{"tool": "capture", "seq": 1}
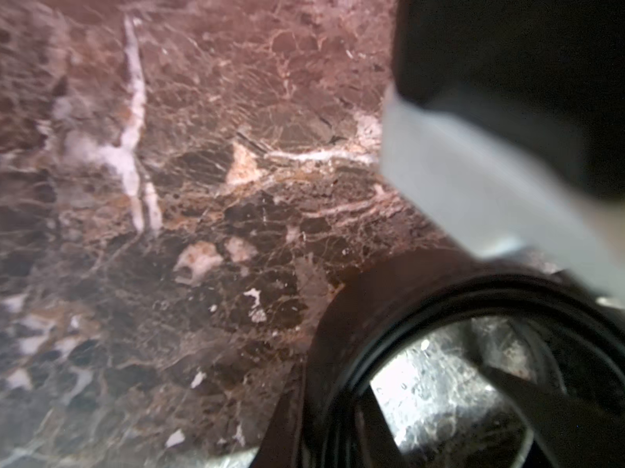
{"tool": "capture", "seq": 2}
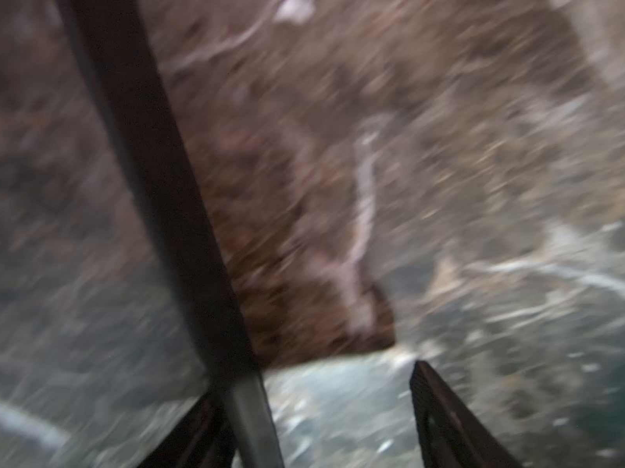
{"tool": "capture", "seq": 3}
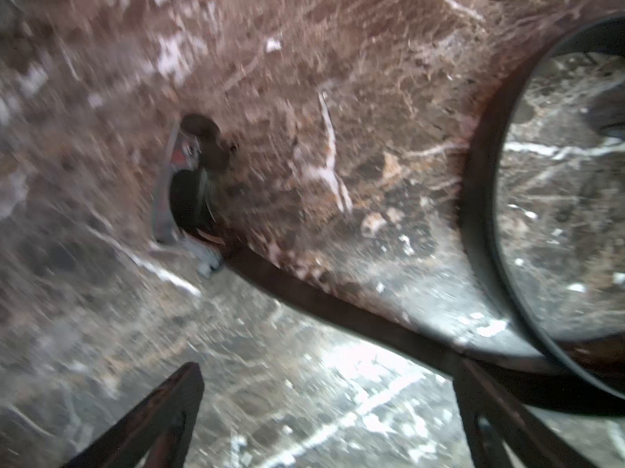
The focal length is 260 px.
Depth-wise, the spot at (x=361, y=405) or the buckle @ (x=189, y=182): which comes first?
the buckle @ (x=189, y=182)
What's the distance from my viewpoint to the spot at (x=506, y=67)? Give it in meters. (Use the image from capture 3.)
around 0.153m
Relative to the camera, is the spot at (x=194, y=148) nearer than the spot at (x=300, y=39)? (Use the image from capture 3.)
yes
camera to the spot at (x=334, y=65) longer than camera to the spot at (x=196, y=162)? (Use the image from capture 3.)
yes
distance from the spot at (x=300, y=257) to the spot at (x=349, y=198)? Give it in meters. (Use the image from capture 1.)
around 0.029m
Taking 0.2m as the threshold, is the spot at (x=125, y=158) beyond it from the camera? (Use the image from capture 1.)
no
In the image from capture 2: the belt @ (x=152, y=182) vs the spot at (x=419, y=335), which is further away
the spot at (x=419, y=335)
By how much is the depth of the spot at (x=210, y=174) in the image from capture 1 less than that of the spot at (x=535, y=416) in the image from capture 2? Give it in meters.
0.024m
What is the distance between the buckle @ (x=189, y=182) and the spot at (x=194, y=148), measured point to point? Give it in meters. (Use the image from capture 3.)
around 0.017m
